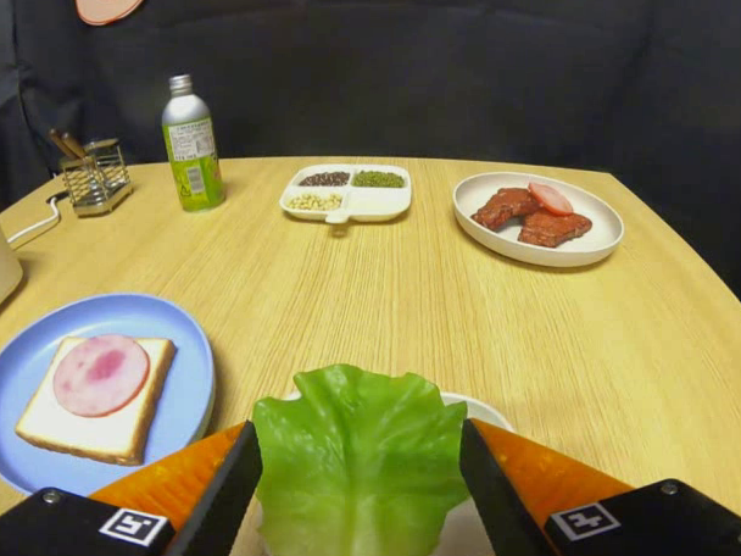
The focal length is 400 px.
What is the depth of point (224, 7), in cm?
55.6
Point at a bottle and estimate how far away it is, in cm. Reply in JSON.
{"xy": [184, 120], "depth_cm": 41.3}
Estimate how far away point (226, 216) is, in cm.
47.3
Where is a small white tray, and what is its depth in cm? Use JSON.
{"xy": [374, 205], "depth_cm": 45.7}
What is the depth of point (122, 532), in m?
0.056
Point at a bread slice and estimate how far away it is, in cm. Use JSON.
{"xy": [109, 437], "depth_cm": 18.3}
